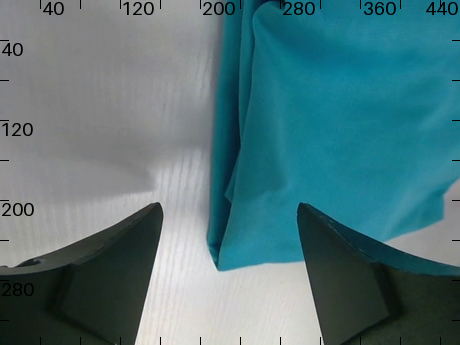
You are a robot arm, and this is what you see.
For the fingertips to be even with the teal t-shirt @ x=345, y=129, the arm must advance 0.058 m.
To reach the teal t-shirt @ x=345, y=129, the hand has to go right.
